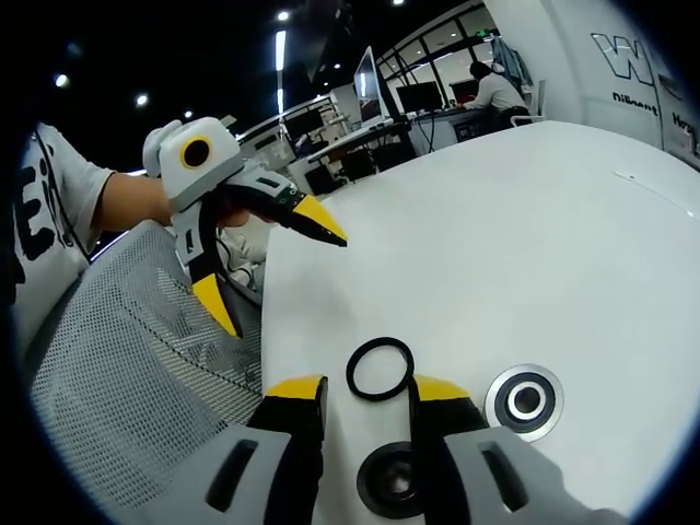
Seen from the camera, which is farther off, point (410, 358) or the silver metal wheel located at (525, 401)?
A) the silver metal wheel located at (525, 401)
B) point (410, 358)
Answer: B) point (410, 358)
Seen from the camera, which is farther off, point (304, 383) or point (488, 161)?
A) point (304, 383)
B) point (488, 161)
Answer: B) point (488, 161)
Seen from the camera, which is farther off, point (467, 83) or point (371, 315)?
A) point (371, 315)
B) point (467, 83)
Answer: B) point (467, 83)
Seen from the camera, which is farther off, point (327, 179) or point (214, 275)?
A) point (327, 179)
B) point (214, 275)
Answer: A) point (327, 179)
